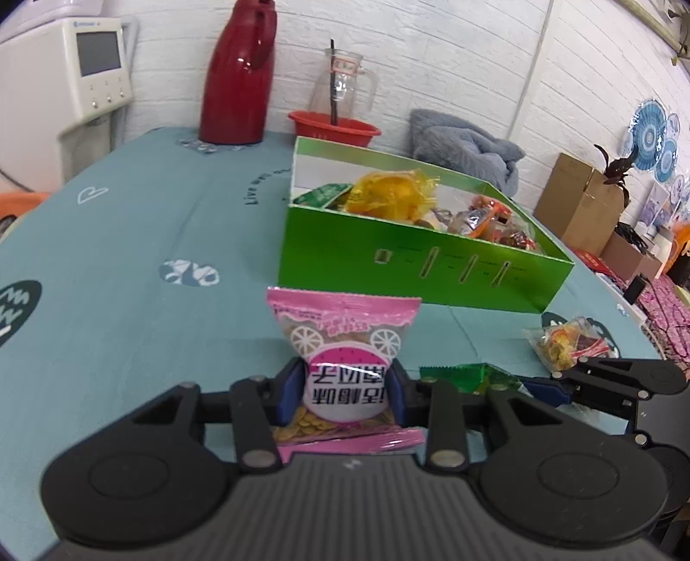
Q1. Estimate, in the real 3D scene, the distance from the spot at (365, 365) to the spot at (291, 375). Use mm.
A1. around 31 mm

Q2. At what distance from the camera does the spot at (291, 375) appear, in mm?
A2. around 113 mm

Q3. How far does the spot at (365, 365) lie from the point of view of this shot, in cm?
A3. around 12.7 cm

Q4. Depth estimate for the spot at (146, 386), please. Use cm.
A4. around 14.6 cm

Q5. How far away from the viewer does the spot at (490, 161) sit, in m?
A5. around 0.557 m

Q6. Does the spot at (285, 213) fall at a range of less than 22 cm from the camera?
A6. no

